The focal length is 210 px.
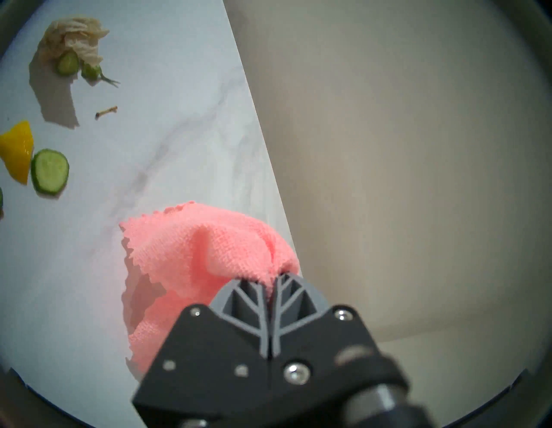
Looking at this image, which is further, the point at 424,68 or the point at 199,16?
the point at 424,68

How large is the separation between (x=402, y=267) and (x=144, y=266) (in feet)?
3.354

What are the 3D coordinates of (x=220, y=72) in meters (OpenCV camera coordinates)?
(-0.120, -0.318, 0.451)

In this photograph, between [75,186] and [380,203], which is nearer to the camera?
[75,186]

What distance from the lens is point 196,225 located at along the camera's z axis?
12.1 cm

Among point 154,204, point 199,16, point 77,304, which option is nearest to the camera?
point 77,304

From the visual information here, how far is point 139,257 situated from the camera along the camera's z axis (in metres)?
0.128

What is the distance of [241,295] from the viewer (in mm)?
84

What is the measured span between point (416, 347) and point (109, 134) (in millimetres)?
1419

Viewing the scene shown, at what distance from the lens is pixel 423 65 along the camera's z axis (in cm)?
63.0

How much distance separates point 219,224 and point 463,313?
4.518ft

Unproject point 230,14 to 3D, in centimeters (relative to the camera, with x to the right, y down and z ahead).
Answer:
(-16.8, -78.3, 71.2)

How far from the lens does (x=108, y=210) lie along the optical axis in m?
0.155

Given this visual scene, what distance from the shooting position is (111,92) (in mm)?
171

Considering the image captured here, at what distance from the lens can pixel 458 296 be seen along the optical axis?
862 millimetres

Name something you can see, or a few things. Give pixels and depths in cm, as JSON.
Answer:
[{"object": "salmon-pink cloth", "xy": [203, 254], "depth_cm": 11.6}]

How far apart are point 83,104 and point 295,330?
221 millimetres

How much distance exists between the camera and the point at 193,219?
0.126m
